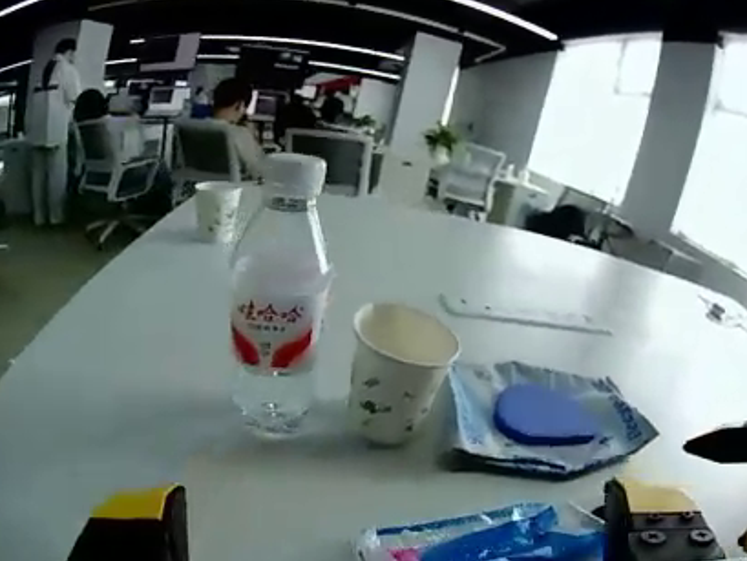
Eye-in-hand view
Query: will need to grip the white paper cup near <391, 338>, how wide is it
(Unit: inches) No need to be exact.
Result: 2
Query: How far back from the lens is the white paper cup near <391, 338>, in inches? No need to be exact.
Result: 11
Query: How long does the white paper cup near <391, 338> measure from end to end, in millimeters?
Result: 94
